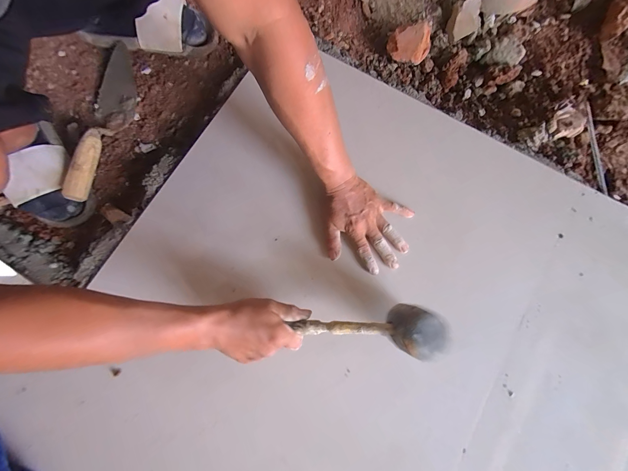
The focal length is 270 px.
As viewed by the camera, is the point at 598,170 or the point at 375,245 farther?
the point at 598,170

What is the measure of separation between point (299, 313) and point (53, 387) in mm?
385

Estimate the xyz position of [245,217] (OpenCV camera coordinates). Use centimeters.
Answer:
(-11.3, -2.9, 44.6)

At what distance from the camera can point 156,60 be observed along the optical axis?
52.9 cm

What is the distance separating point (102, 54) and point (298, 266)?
1.908 feet

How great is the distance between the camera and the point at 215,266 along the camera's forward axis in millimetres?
429

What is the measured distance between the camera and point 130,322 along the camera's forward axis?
0.861ft

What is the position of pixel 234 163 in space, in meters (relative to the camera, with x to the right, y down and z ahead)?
(-0.139, -0.125, 0.470)

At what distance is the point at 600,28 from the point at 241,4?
0.750 metres

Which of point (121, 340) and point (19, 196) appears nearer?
point (121, 340)

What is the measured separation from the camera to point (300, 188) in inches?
17.61

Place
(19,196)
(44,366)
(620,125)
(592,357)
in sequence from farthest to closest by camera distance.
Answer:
(620,125), (19,196), (592,357), (44,366)

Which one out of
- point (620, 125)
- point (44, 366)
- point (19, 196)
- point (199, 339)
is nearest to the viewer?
point (44, 366)

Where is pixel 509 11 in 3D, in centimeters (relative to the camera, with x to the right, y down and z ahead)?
(39.7, -45.4, 54.6)

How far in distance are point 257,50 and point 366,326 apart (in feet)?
1.077

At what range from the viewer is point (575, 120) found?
48.9 cm

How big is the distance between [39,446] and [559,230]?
0.840 meters

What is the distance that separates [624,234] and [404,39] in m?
0.507

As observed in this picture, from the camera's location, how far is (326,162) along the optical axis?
0.364m

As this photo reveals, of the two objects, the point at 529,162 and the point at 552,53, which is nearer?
the point at 529,162

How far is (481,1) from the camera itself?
52.0 cm

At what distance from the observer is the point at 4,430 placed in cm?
38.2

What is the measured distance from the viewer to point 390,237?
16.68 inches
